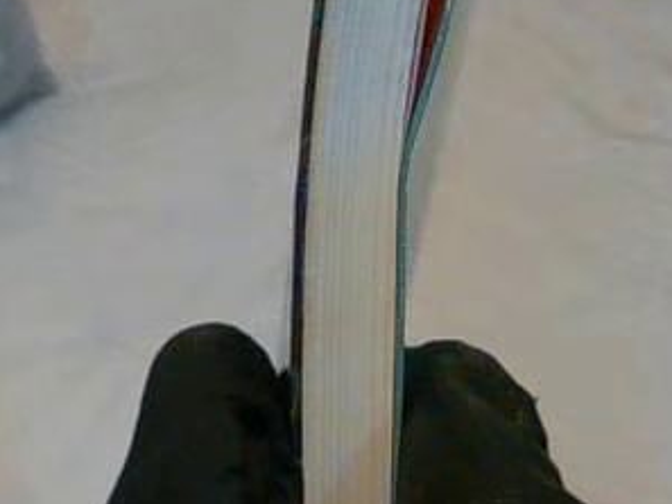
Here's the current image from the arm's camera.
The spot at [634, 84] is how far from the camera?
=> 599 millimetres.
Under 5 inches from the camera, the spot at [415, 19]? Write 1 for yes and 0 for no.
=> 1
